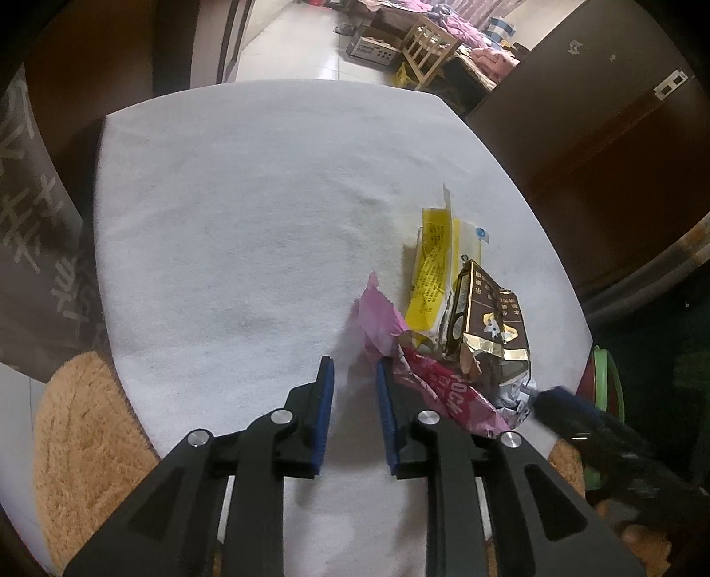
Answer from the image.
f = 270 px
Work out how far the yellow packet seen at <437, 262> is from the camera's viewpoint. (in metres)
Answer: 0.177 metres
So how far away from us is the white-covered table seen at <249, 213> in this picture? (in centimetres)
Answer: 17.1 centimetres
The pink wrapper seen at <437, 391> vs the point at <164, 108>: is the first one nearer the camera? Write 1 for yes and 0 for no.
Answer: 1
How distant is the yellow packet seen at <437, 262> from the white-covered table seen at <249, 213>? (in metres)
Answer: 0.134 metres
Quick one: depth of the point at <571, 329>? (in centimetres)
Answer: 30.9 centimetres
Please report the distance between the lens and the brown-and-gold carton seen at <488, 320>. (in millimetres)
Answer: 152 millimetres
